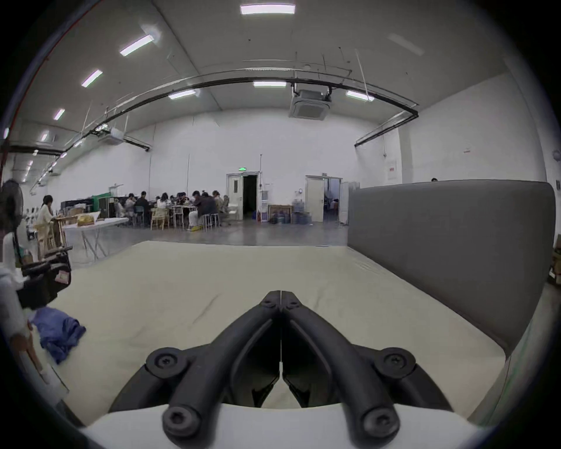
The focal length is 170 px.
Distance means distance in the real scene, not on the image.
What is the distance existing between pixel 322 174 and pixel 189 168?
6287 mm

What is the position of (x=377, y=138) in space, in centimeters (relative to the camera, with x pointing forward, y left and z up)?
(709.9, -515.5, 459.0)

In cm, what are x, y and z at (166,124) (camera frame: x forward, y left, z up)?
(635.2, 596.1, 523.9)

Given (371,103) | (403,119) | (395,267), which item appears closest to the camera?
(395,267)

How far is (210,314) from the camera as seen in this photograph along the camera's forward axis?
0.480 meters

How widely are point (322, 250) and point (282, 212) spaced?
569.5cm

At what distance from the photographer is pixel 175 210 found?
497.6 centimetres

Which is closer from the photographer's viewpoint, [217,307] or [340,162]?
[217,307]

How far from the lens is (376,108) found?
556.7cm

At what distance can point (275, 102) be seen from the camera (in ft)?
20.333

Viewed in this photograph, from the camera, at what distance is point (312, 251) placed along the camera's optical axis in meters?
1.271

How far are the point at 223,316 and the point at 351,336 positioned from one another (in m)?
0.410

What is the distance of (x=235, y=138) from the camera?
6.854 metres

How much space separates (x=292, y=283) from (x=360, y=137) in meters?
8.375

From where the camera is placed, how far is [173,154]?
666.3 cm

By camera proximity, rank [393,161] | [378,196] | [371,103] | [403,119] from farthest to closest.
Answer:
[393,161], [371,103], [403,119], [378,196]

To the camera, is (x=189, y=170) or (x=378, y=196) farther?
(x=189, y=170)

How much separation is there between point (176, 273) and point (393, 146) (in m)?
9.278

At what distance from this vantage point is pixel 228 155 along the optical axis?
22.817 feet

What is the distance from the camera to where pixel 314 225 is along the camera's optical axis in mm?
6696

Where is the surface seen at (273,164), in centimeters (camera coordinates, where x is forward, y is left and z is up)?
(714.8, 32.5, 272.2)

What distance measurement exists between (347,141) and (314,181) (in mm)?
2740

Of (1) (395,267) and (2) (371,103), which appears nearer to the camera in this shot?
(1) (395,267)
